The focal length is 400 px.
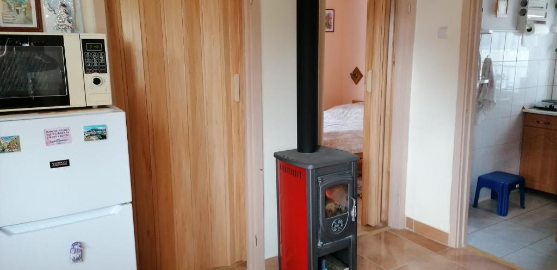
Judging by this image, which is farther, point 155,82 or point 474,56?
point 474,56

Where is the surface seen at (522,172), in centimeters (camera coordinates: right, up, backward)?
(257, -40, -421)

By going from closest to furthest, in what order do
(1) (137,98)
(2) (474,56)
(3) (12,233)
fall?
1. (3) (12,233)
2. (1) (137,98)
3. (2) (474,56)

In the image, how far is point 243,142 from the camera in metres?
2.60

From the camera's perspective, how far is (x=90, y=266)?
175 centimetres

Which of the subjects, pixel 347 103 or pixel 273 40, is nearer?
pixel 273 40

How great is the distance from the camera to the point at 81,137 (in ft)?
5.42

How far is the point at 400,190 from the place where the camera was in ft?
10.8

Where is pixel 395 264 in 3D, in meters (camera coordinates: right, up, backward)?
(0.81, -0.90, -2.77)

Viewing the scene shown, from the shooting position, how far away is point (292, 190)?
95.3 inches

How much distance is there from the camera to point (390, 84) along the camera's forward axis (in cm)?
321

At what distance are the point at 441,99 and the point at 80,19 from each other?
243cm

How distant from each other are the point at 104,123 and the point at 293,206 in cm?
121

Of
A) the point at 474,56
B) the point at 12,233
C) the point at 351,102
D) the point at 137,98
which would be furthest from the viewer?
the point at 351,102

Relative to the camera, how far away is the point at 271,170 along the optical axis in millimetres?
2645

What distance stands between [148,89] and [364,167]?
6.19 feet

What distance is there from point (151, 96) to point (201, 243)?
1007mm

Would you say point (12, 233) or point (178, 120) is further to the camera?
point (178, 120)

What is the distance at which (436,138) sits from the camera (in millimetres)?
3045

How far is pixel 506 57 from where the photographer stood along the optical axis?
12.4 ft

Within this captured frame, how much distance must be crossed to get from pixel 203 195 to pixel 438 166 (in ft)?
5.83

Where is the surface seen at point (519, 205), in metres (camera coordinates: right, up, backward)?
(2.32, -0.68, -3.85)

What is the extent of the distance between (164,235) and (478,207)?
2970 mm
